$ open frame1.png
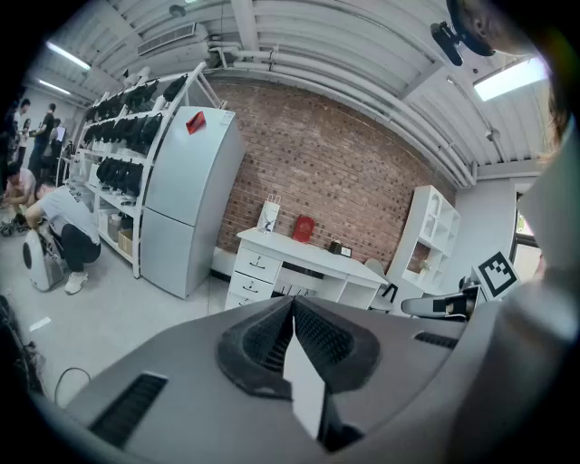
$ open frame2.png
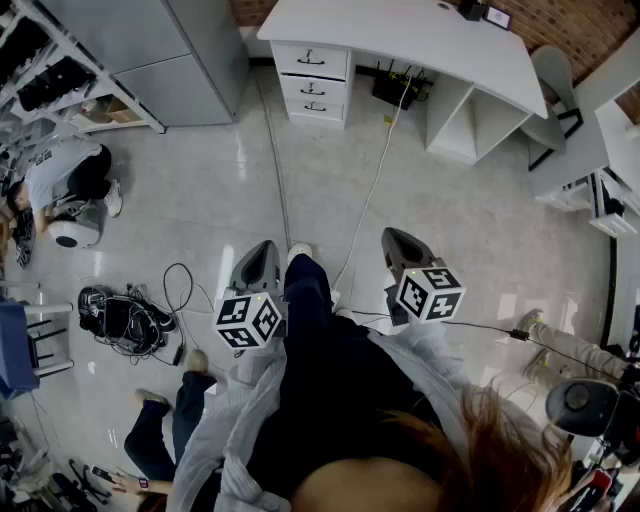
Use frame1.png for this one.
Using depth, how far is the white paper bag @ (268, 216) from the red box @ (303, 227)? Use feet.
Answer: The distance is about 1.2 ft.
